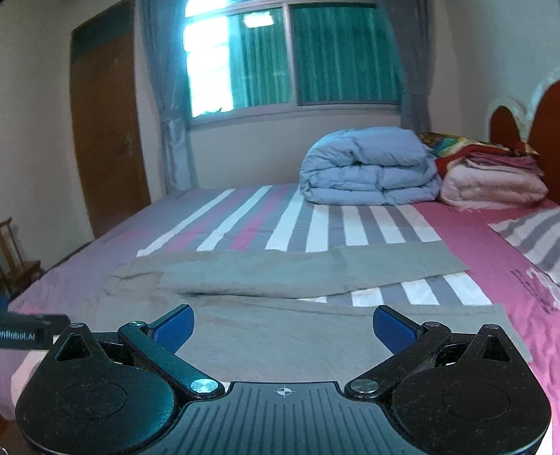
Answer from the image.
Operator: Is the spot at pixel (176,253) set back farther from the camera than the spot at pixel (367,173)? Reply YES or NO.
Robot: NO
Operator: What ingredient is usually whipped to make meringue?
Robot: Egg whites
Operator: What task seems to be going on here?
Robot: Making the bed
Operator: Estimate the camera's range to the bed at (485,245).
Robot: about 58.6 centimeters
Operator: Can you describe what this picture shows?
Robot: A bedroom with a large bed covered in a striped sheet, with a grey cloth spread on it, folded bedding at the far side, a curtained window behind, and a black gripper with blue pads in the foreground.
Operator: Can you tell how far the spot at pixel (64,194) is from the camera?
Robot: about 195.7 centimeters
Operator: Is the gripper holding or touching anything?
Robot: No, the gripper is open and doesn't appear to be holding anything.
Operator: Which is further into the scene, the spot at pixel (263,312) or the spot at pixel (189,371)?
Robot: the spot at pixel (263,312)
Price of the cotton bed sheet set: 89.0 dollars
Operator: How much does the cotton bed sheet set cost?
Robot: The cotton bed sheet set costs 89.0 dollars.
